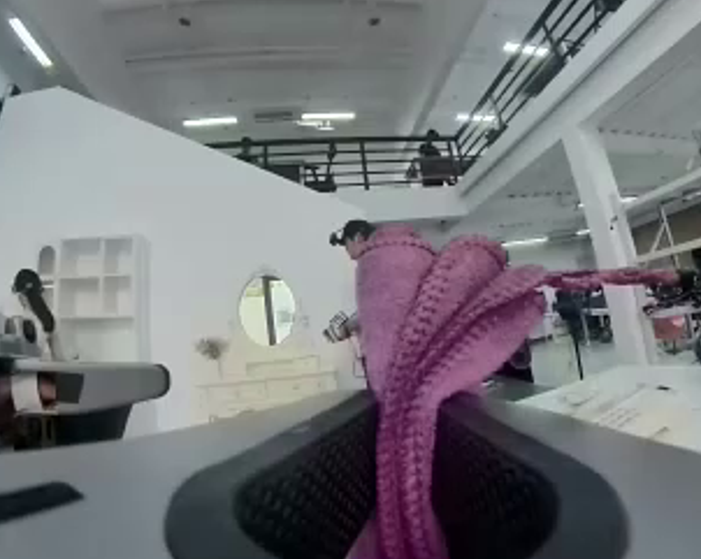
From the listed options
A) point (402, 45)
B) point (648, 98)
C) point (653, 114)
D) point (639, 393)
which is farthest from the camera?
point (402, 45)

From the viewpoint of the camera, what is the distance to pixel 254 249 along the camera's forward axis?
118.26 inches

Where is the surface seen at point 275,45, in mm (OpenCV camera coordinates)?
(-1460, -4034, 5331)

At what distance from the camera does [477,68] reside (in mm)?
6051

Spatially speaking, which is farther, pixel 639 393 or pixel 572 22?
pixel 572 22

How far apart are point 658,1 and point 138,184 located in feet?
13.579

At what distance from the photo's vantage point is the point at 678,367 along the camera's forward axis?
30.99 inches

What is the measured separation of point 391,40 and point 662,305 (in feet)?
19.615

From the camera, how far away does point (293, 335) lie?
2960mm

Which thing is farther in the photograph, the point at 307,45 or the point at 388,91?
the point at 388,91

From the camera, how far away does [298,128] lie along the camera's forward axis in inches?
299.53

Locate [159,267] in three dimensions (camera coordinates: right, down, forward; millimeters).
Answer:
(-1575, -58, 2795)

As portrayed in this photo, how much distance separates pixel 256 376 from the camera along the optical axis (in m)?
2.797

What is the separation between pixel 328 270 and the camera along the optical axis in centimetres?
309.9

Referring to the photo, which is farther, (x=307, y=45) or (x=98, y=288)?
(x=307, y=45)

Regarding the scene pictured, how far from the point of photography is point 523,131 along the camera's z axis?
3026mm

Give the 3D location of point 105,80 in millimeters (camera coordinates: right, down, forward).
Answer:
(-4827, -3532, 5462)

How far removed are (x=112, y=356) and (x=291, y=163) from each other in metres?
3.436

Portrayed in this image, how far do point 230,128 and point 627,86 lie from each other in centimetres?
752.0

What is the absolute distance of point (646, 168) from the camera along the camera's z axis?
3.572 meters

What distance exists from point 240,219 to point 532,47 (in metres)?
3.677

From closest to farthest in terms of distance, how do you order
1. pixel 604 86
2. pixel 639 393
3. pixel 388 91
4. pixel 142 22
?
pixel 639 393 → pixel 604 86 → pixel 142 22 → pixel 388 91

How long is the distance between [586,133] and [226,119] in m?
6.993
